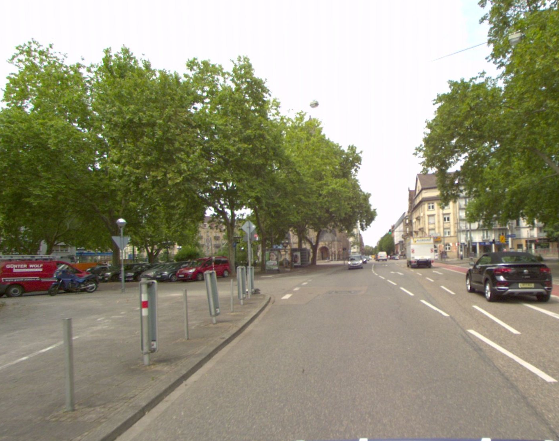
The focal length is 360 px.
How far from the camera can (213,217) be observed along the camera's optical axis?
145ft

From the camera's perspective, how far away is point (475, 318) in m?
7.04

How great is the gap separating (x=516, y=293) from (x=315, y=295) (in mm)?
8034

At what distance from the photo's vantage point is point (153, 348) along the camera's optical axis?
544cm

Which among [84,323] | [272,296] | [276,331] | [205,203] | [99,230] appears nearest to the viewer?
[276,331]

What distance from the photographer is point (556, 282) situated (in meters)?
7.53

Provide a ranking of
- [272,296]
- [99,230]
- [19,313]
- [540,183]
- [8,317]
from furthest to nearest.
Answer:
[99,230] → [540,183] → [272,296] → [19,313] → [8,317]

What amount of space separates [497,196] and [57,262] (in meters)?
43.5

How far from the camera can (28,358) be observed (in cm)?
703

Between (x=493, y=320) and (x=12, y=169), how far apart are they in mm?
37632

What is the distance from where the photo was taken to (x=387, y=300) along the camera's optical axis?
34.7 ft

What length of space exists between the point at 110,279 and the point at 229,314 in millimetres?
27960

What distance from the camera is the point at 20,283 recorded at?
69.9 ft

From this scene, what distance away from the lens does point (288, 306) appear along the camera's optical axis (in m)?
11.9

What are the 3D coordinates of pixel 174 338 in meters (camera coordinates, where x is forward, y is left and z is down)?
(7.86, 2.00, 2.42)

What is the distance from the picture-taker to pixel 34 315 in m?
12.2

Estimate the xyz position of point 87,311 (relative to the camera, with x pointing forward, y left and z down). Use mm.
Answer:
(12430, 5518, 2849)

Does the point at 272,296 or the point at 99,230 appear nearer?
the point at 272,296

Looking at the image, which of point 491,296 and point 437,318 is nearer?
point 437,318

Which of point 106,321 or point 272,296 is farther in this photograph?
point 272,296

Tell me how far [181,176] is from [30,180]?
18736 mm

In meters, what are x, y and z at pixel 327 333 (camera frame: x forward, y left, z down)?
(7.50, -1.08, 2.41)

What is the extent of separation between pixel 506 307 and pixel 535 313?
41.6 inches
